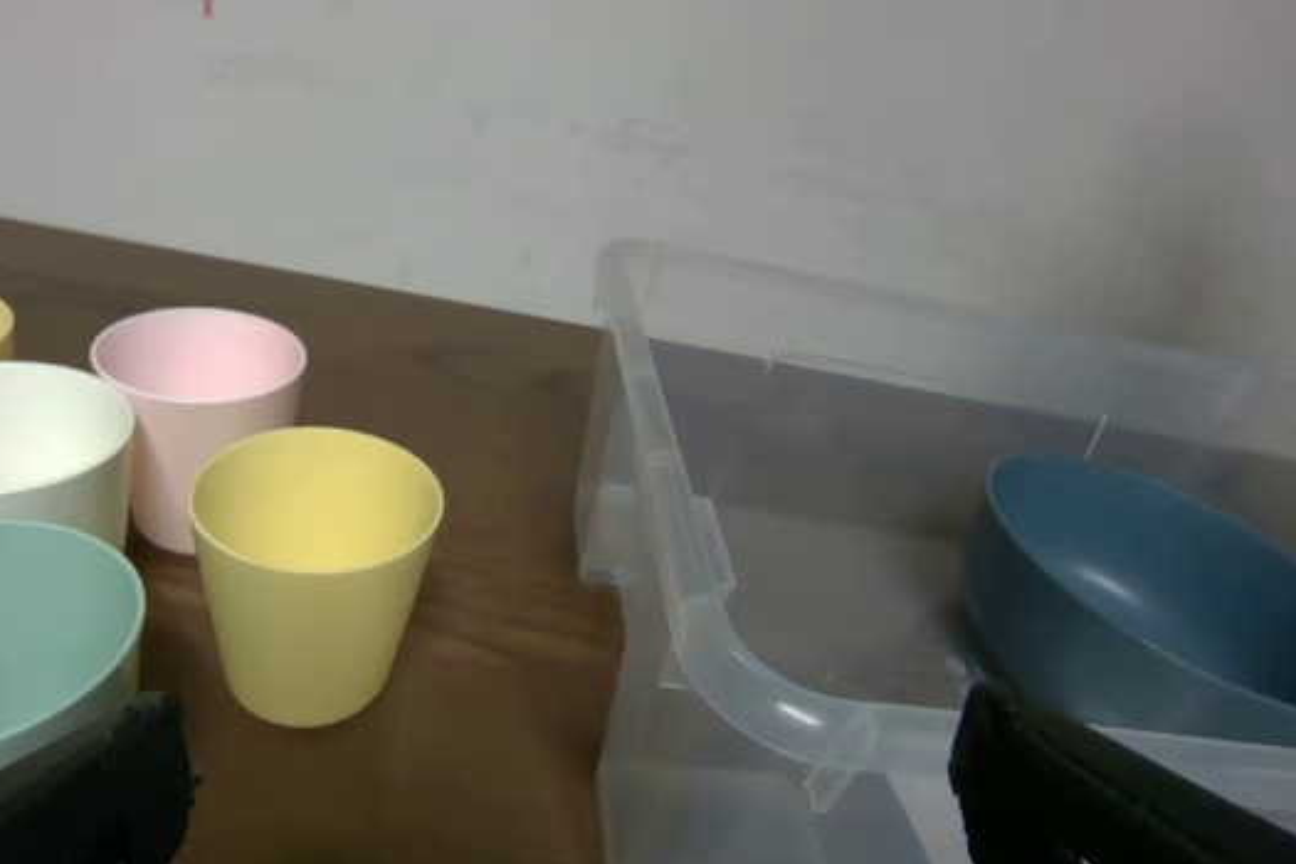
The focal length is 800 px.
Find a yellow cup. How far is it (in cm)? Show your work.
Location: (317, 504)
Edge pixels: (249, 706), (341, 430)
Span in pixels = √((341 - 249)² + (706 - 430)²) = 291 px
Physical span ≈ 9.9 cm
Distance = focal length · physical span / span in pixels = 800 · 9.9 / 291 = 27.2 cm
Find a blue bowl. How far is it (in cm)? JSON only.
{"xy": [1084, 556], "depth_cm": 41.4}
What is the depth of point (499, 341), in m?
0.567
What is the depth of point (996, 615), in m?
0.356
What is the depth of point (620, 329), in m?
0.281
